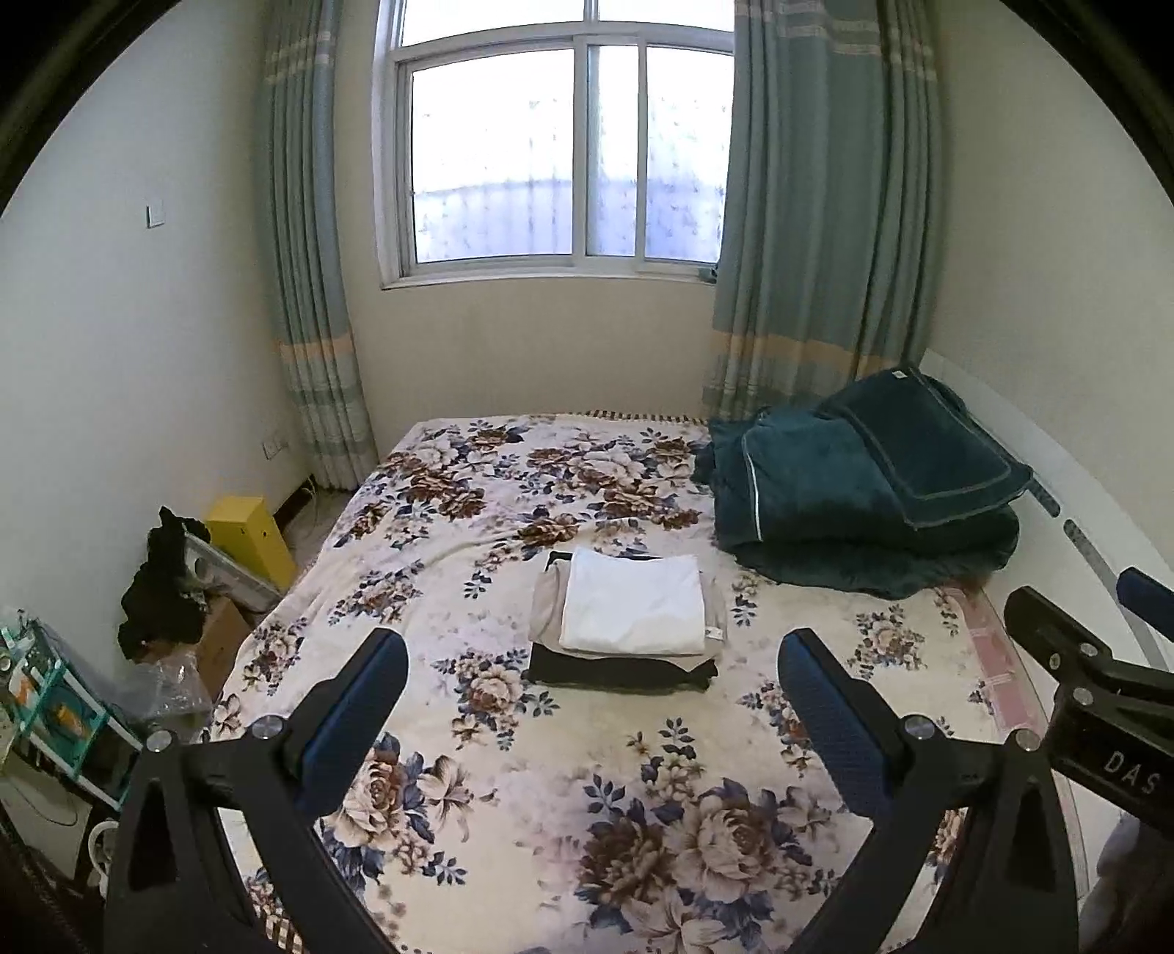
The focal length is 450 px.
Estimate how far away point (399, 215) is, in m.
1.449
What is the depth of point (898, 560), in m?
0.810
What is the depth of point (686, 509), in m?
1.107
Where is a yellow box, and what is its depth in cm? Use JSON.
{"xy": [242, 528], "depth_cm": 124.0}
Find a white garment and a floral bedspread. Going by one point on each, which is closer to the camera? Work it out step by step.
White garment: at (625, 607), depth ≈ 66.0 cm
Floral bedspread: at (511, 813), depth ≈ 53.3 cm
Comparison: 53.3 < 66.0
Answer: floral bedspread
